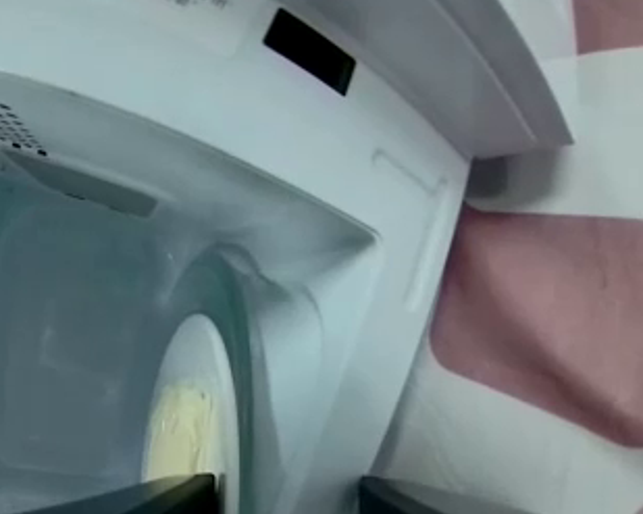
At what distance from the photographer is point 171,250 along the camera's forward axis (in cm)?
28.3

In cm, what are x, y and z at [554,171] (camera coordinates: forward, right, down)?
(9.9, 8.1, -3.3)

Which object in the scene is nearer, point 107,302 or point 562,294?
point 562,294

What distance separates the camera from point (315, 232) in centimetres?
9.3

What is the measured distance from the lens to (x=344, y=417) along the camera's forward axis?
0.082 meters

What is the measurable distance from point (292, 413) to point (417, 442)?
4.9 centimetres

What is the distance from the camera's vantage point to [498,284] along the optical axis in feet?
0.331

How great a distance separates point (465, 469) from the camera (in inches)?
3.27

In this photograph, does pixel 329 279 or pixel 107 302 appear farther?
pixel 107 302

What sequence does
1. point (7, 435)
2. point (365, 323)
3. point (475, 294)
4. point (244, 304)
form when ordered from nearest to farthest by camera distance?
1. point (365, 323)
2. point (475, 294)
3. point (244, 304)
4. point (7, 435)

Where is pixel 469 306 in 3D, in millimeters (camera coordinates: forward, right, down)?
(106, 53, 16)

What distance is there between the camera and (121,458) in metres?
0.245

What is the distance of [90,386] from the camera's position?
0.240 metres

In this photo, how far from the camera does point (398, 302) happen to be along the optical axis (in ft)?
0.297

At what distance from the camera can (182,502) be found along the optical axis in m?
0.057

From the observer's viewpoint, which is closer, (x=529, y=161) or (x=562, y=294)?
(x=562, y=294)

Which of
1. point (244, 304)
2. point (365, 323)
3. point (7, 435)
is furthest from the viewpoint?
point (7, 435)

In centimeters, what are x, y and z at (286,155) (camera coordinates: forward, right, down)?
(6.7, -0.7, -2.2)

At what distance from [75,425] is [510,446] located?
35.5 centimetres

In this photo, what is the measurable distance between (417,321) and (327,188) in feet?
0.165

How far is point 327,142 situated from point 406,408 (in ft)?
0.316

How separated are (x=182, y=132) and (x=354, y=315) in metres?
0.061

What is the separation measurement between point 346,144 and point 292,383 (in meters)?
0.073
